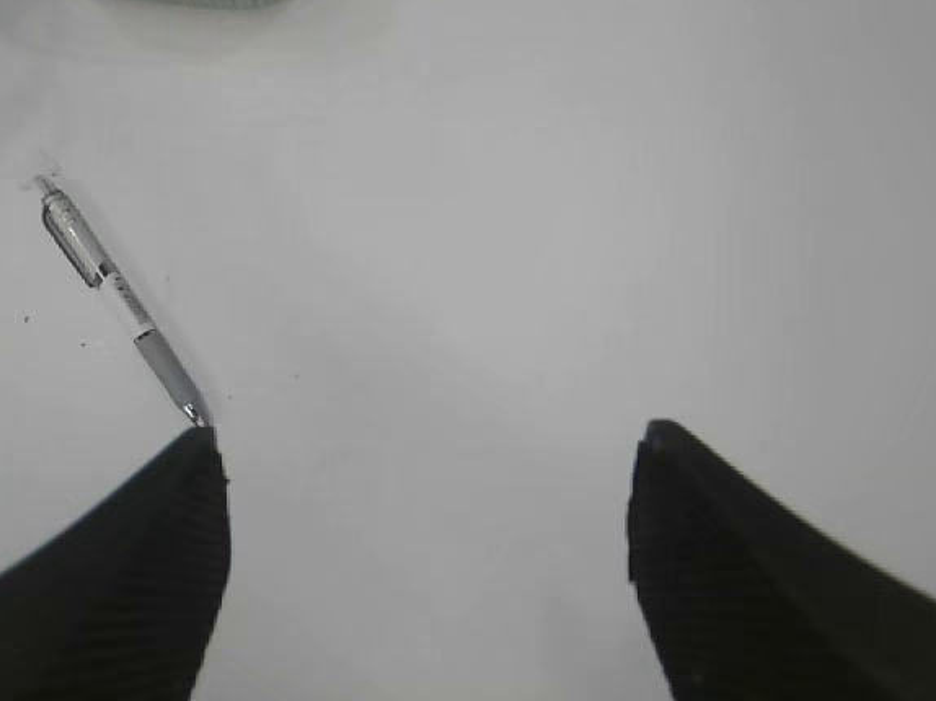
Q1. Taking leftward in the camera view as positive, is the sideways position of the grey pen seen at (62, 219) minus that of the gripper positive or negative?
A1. Positive.

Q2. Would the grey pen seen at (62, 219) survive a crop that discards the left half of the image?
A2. No.

